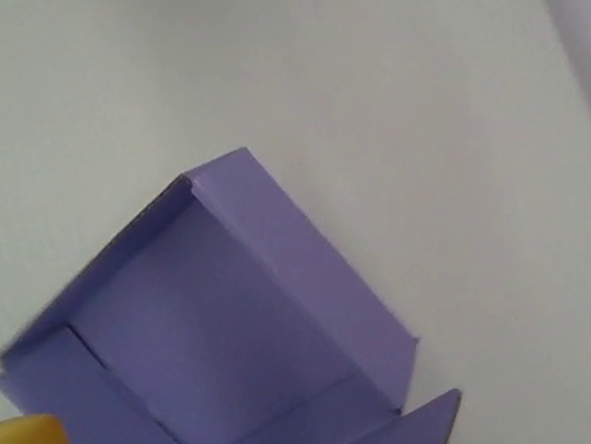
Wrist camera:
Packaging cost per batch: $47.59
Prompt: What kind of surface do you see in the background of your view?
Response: It is a plain, pale grey or off-white surface.

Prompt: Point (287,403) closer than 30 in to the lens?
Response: Yes.

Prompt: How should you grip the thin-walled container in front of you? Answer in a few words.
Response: Gently, without crushing its sides.

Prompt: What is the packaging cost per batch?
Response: The packaging cost per batch is $47.59.

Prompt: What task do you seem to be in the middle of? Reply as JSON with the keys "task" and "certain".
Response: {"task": "handling or folding a purple cardboard box", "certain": false}

